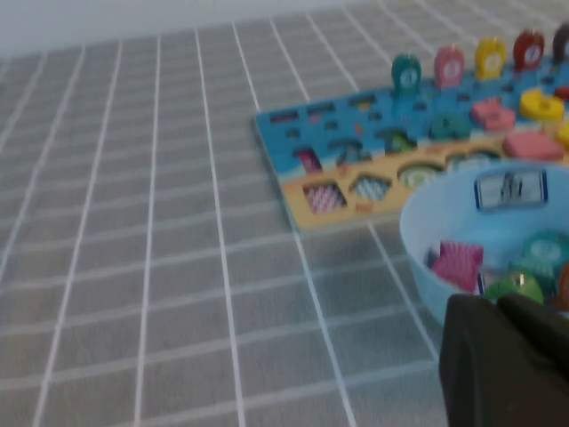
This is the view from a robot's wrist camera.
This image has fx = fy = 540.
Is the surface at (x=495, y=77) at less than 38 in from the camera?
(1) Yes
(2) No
1
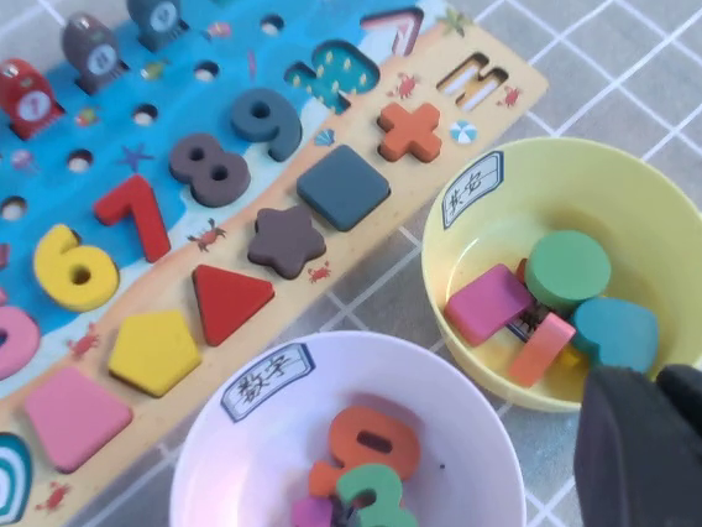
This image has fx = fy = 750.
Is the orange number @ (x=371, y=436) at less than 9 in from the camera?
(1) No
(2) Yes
1
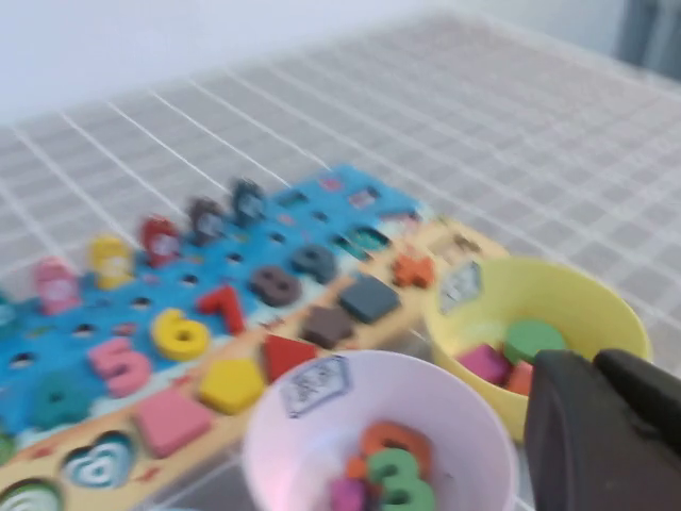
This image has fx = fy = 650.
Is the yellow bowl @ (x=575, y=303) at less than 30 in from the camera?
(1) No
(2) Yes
2
